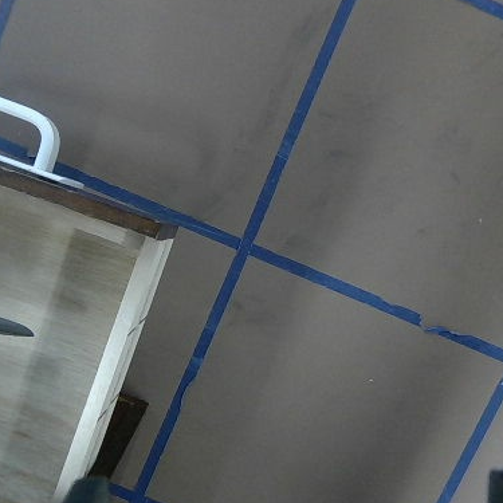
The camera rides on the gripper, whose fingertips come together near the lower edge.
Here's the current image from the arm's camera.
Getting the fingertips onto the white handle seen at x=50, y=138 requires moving 12 cm to the left, 11 cm up and 20 cm forward.
